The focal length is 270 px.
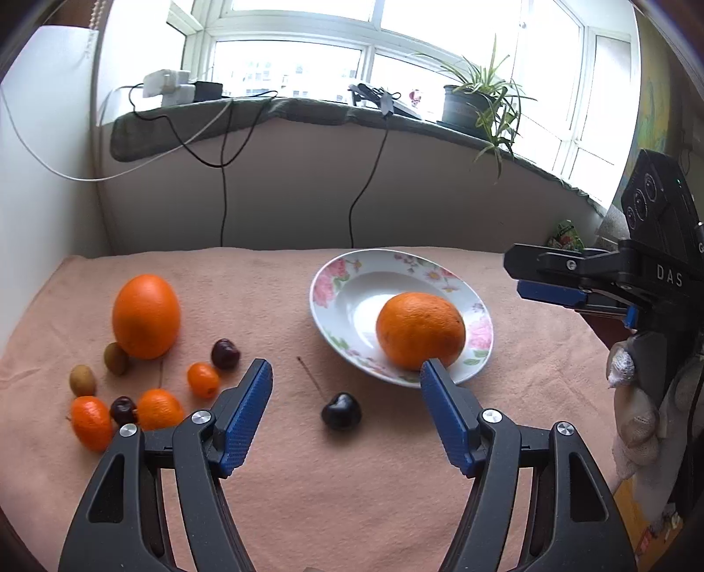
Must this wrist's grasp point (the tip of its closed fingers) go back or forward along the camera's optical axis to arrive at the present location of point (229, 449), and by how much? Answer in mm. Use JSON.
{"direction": "back", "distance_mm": 68}

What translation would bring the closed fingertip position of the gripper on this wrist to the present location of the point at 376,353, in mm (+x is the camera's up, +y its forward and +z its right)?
(-16, 91, 25)

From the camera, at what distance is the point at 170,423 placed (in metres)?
0.130

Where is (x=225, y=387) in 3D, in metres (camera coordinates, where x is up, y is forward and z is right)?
(-0.073, 0.184, -0.093)

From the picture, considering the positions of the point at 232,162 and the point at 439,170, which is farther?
the point at 439,170

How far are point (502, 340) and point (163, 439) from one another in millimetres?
313

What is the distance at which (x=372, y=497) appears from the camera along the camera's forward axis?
134 mm

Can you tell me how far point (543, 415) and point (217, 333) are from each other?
318mm

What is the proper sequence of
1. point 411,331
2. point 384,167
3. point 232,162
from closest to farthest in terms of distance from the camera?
point 411,331 → point 232,162 → point 384,167

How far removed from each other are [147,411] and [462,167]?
2.014 feet

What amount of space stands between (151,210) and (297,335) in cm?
38.3

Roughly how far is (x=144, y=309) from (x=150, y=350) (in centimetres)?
3.3

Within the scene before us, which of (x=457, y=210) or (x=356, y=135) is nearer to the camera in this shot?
(x=356, y=135)

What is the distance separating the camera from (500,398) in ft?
0.671

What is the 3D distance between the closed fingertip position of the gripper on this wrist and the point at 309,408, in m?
0.078

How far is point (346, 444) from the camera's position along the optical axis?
0.165 m

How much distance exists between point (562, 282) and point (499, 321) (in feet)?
0.689

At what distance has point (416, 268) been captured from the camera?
30.8cm

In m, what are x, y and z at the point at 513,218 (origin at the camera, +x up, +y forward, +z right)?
(0.200, 0.608, 0.447)

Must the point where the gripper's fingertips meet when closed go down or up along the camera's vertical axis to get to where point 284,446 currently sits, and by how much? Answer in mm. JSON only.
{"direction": "down", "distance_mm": 68}

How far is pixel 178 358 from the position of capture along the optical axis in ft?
0.631

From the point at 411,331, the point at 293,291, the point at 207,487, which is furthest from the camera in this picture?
the point at 293,291

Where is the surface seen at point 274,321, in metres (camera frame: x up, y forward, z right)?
(-0.027, 0.245, -0.068)

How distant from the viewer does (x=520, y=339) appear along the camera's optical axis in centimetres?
27.3

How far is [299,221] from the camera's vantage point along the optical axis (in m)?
0.468

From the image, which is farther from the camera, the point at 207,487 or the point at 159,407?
the point at 159,407

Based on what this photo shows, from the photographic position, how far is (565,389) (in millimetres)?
213
